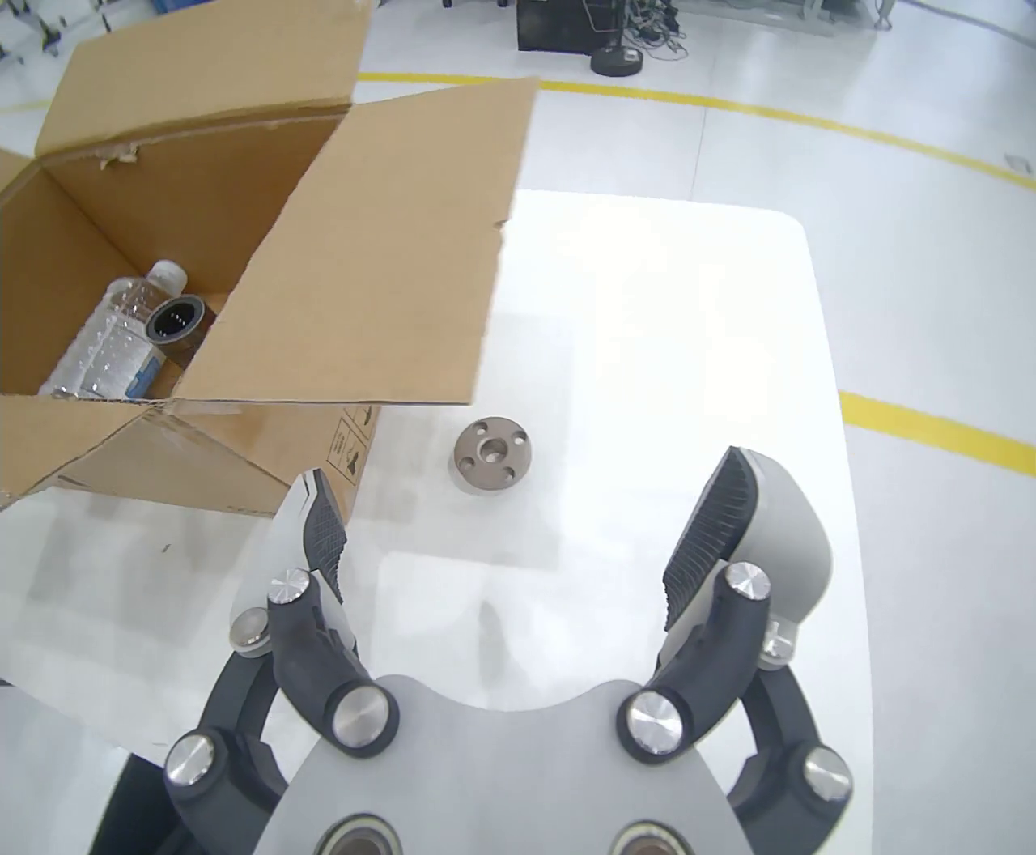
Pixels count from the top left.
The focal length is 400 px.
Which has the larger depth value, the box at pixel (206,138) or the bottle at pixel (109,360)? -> The bottle.
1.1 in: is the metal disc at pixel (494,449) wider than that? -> Yes.
